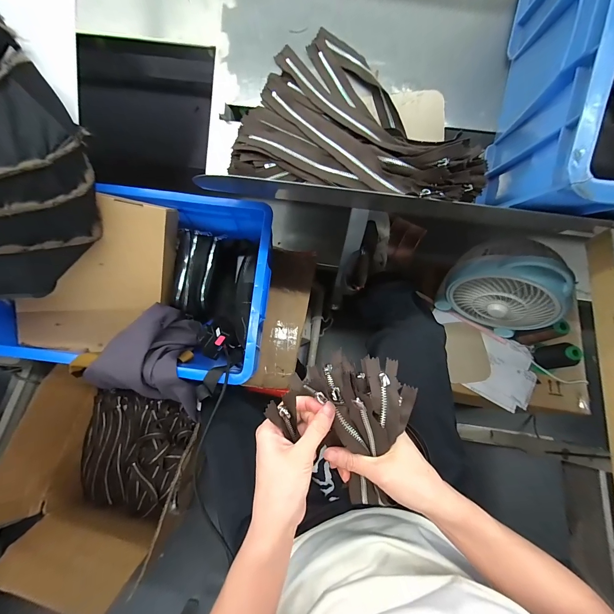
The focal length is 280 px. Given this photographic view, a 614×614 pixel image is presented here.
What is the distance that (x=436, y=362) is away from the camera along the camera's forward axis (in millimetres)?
430

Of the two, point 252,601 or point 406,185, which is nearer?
point 252,601

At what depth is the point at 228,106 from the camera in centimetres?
47.2

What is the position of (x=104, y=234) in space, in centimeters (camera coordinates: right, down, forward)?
(-38.9, -13.8, 54.0)

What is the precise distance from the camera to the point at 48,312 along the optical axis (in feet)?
1.878

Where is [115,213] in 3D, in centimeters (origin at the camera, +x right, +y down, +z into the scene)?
(-36.2, -17.7, 53.2)

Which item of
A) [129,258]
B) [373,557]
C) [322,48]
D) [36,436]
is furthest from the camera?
[36,436]

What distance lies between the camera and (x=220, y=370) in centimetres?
50.9

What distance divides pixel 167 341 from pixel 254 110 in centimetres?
44.4

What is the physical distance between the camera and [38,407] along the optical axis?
0.756 m

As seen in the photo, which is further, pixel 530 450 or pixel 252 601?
pixel 530 450

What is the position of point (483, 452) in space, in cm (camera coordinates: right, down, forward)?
(61.5, 51.0, 98.3)

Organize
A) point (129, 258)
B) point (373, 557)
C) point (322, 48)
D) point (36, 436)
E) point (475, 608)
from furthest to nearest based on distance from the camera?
point (36, 436)
point (129, 258)
point (322, 48)
point (373, 557)
point (475, 608)

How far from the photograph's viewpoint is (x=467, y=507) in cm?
26.8

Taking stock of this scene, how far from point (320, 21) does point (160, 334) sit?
60.1 cm

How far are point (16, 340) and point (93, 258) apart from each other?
9.42 inches

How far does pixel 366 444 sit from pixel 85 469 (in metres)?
1.031

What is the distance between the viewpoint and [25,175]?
40.2cm

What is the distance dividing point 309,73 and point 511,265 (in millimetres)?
474

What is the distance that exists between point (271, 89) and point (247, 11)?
0.413ft

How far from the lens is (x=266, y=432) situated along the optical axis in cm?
27.2

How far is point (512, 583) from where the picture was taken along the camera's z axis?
0.261 metres
